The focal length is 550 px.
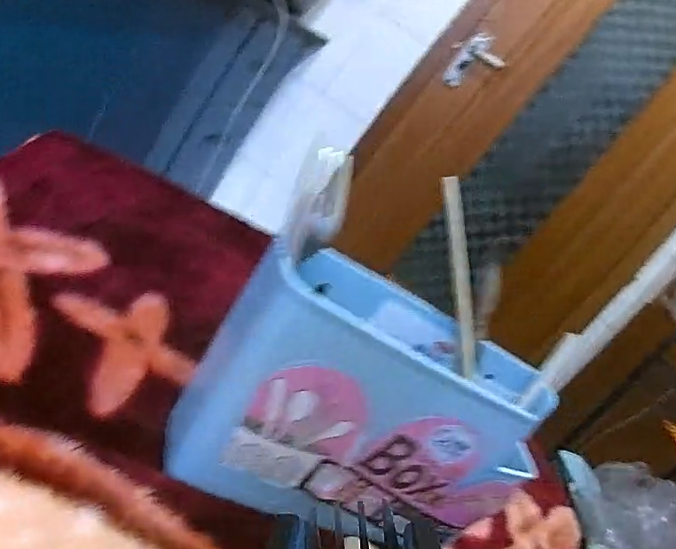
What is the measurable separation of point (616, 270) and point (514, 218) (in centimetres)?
34.4

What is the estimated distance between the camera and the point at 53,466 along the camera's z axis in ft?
0.651

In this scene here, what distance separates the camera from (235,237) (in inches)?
19.40

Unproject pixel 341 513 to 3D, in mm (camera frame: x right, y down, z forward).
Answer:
(1, 121, 261)

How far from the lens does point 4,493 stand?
0.173 m

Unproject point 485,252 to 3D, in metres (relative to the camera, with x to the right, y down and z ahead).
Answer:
(0.420, -0.072, 1.537)

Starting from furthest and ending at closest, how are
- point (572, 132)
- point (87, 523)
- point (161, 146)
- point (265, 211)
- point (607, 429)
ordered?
1. point (265, 211)
2. point (572, 132)
3. point (161, 146)
4. point (607, 429)
5. point (87, 523)

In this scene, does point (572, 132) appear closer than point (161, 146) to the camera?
No

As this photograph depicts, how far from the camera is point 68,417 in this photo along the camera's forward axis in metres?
0.226

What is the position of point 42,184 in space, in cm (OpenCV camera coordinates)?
(-21.9, -7.7, 36.6)

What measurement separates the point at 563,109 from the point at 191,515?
1457 mm

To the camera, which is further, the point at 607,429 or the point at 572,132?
the point at 572,132

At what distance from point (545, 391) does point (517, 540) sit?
0.515ft

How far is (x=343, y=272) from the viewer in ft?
0.884

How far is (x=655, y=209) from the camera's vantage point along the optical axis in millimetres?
1400

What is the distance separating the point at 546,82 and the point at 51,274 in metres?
1.390

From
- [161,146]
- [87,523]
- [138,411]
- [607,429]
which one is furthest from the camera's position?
[161,146]

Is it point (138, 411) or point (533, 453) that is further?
point (533, 453)

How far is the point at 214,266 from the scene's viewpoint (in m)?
0.424

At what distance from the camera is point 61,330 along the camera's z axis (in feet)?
0.876

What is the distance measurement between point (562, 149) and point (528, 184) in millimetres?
143

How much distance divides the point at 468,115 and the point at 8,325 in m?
1.356

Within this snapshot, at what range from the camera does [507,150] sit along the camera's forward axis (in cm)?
143.7
